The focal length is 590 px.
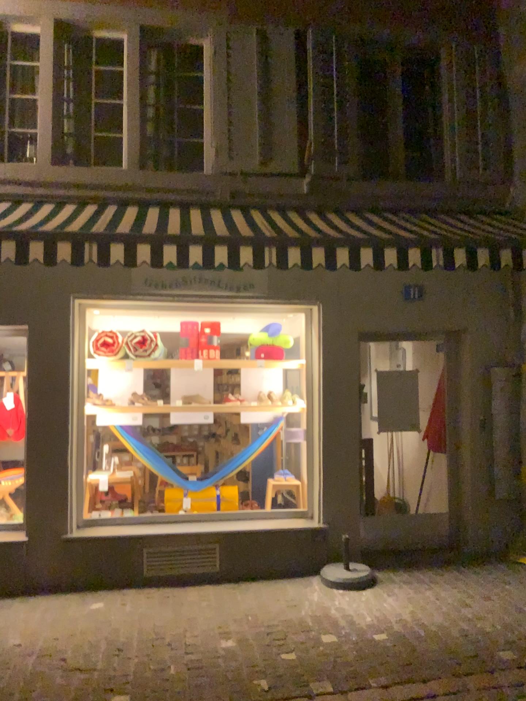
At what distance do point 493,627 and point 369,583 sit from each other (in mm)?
1023

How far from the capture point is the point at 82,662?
362 cm

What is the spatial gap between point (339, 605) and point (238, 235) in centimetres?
283

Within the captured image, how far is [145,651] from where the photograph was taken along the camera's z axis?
3.75 metres

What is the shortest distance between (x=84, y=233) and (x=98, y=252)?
0.28 m

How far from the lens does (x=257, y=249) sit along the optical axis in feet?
13.1

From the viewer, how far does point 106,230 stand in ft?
13.4

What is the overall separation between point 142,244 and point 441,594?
136 inches

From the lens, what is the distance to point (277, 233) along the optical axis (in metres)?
4.33

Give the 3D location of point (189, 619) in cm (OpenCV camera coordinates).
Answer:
(-52, 199, 423)

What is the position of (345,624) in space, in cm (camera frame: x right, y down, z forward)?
(58, 195, 406)

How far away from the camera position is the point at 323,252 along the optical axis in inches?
158

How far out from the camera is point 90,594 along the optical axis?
481cm

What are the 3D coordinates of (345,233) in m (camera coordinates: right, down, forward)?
(0.62, -0.82, 4.38)

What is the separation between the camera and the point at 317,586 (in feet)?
15.7

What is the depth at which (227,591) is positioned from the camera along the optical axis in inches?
188
